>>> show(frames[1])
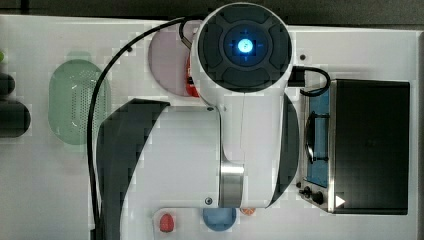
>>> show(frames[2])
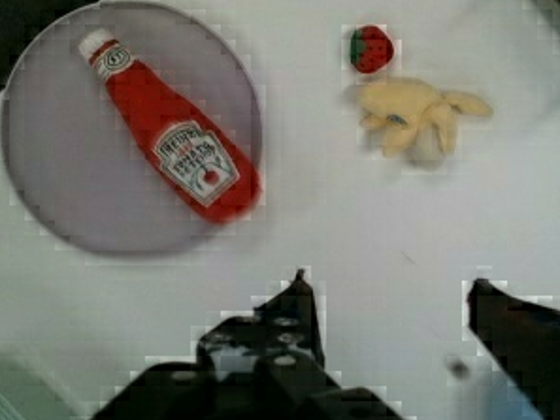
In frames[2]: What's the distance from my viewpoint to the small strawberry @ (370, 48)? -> 54.0 centimeters.
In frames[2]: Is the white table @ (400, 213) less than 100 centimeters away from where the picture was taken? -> Yes.
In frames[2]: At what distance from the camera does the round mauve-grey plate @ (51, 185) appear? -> 53.9 centimeters.
